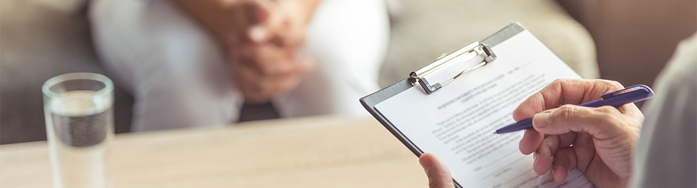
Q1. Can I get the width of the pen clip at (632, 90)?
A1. 0.005 m

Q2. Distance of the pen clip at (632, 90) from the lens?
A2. 0.671 m

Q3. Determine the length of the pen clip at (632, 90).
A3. 0.045 m

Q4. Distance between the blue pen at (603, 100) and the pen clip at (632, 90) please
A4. 0.026 m

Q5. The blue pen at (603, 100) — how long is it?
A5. 0.144 m

